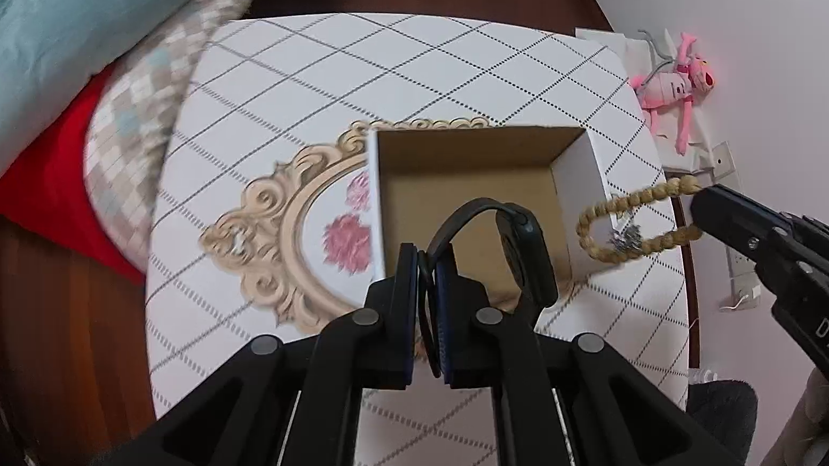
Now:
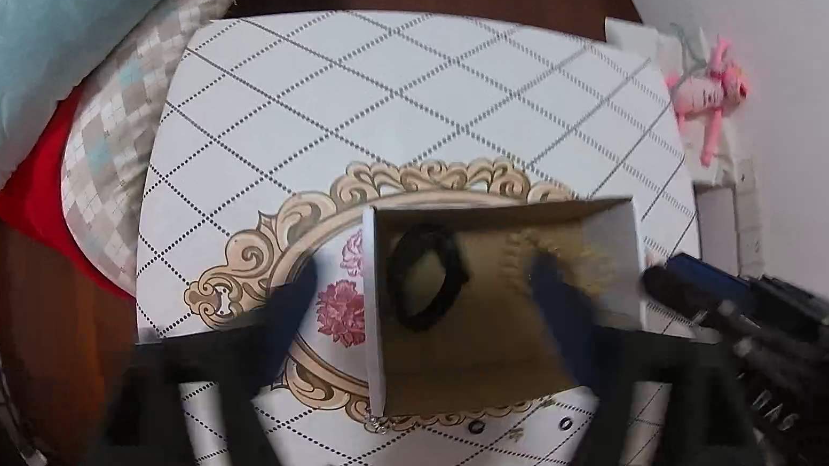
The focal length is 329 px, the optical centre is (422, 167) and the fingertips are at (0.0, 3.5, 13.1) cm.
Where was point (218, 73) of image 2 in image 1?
[239, 59]
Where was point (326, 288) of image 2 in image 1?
[333, 222]
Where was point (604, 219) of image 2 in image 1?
[568, 157]
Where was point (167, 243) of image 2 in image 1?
[188, 194]
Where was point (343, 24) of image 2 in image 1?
[345, 22]
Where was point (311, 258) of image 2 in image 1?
[320, 197]
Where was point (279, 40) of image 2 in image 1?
[292, 34]
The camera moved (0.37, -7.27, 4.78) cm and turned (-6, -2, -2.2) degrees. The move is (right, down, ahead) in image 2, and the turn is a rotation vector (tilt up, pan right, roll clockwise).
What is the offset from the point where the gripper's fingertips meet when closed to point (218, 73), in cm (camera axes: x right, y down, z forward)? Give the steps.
Match in image 1: (239, 59)
Lens distortion: too large to triangulate
Estimated depth ≈ 25.7 cm
Right of the camera ≈ -19.3 cm
Down from the camera ≈ -8.8 cm
Offset = (right, down, depth) - fingertips = (-19.3, -8.8, 25.7) - (0.0, 3.5, 13.1) = (-19.3, -12.3, 12.6) cm
Between the fingers? no
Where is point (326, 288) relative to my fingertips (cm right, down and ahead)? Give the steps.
Match in image 1: (333, 222)
Lens distortion: too large to triangulate
Estimated depth ≈ 21.9 cm
Right of the camera ≈ -6.9 cm
Down from the camera ≈ 8.8 cm
Offset = (right, down, depth) - fingertips = (-6.9, 8.8, 21.9) - (0.0, 3.5, 13.1) = (-6.9, 5.3, 8.8) cm
Between the fingers? no
